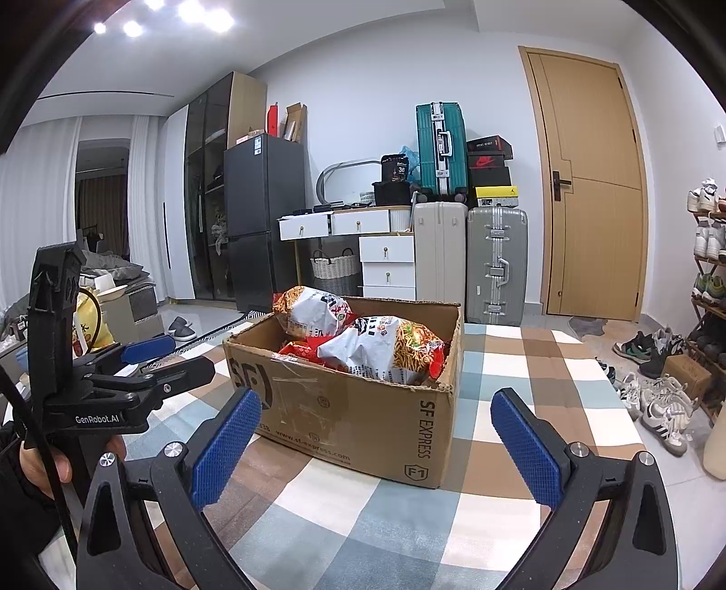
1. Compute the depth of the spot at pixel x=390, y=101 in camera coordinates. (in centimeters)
around 232.3 cm
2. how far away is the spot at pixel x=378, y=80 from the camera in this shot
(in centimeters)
around 225.6 cm
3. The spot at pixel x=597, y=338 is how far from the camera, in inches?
around 73.7 in
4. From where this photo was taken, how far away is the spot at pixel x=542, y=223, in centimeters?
around 248.7 cm
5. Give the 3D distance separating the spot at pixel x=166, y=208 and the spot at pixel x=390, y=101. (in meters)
around 3.445 m
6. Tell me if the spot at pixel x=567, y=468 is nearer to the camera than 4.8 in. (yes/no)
yes
